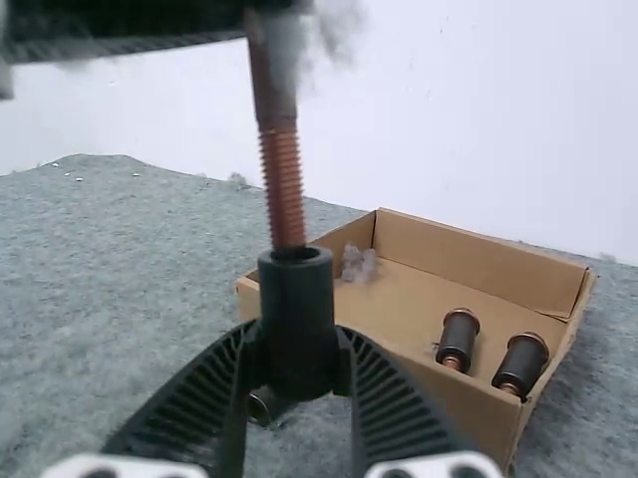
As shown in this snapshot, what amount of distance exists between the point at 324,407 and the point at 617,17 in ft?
1.123

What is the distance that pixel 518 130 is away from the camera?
1.270 feet

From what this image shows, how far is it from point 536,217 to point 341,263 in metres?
0.196

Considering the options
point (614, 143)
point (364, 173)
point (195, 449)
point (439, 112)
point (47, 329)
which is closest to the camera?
point (195, 449)

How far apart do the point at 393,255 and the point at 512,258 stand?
0.304 ft

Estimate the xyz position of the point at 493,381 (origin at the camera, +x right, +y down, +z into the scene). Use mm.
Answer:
(83, 72, 226)

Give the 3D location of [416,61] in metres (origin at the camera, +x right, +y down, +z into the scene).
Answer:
(0.080, -0.162, 0.410)

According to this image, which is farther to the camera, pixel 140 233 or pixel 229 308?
pixel 140 233

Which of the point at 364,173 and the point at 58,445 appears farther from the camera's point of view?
the point at 364,173

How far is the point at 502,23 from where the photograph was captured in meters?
0.365

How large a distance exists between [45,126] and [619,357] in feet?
2.745

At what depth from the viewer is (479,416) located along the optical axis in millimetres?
179

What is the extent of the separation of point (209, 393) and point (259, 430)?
5.14 inches

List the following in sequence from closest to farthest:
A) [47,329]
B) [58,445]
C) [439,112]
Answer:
[58,445], [47,329], [439,112]

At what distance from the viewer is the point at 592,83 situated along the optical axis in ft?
1.147

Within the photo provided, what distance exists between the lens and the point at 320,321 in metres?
0.113

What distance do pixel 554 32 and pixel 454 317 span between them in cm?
24.7

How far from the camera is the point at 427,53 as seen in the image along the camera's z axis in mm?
402

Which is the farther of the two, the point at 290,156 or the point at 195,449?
the point at 290,156

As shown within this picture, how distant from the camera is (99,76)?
2.077 feet

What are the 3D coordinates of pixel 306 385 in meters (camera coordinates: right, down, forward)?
(-0.006, 0.037, 0.115)

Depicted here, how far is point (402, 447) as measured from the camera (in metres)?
0.082

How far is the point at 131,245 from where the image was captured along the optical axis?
1.281 ft
